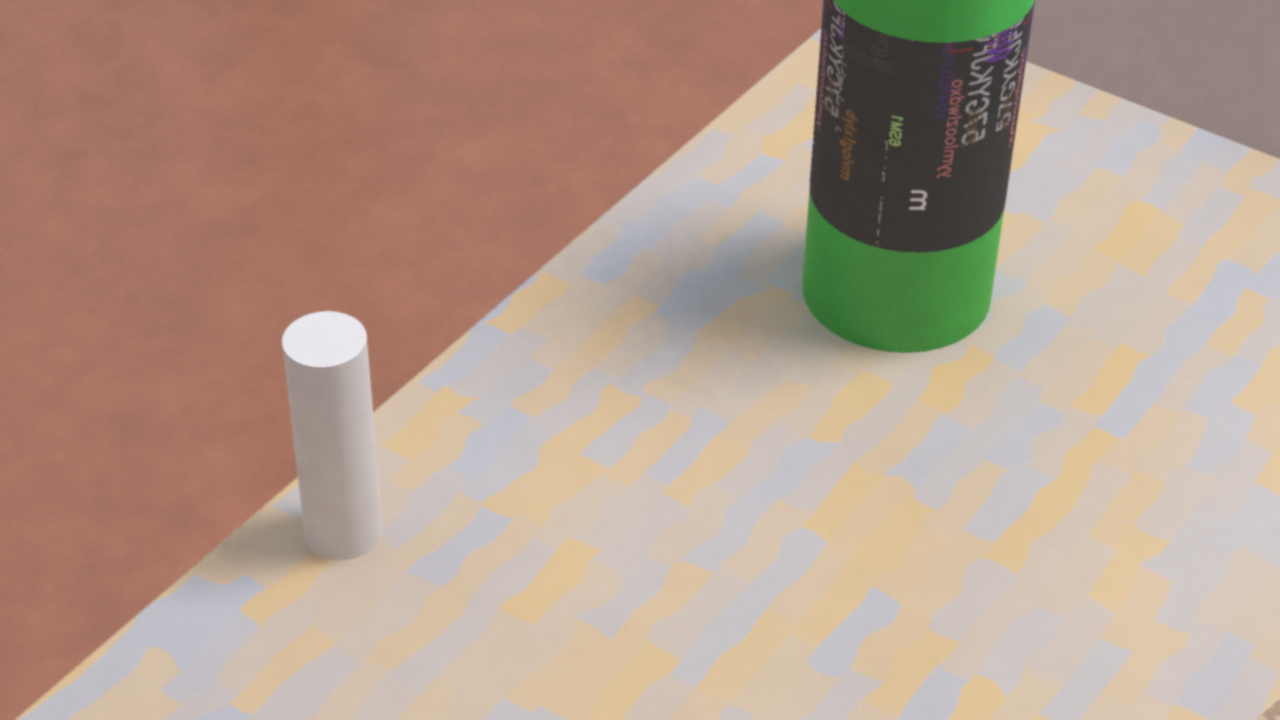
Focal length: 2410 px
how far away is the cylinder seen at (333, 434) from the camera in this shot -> Approximately 641 mm.
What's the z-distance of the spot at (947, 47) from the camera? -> Approximately 666 mm.
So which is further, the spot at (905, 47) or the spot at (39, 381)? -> The spot at (39, 381).
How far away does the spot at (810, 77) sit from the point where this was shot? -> Approximately 850 mm.
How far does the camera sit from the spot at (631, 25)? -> Approximately 2420 mm.
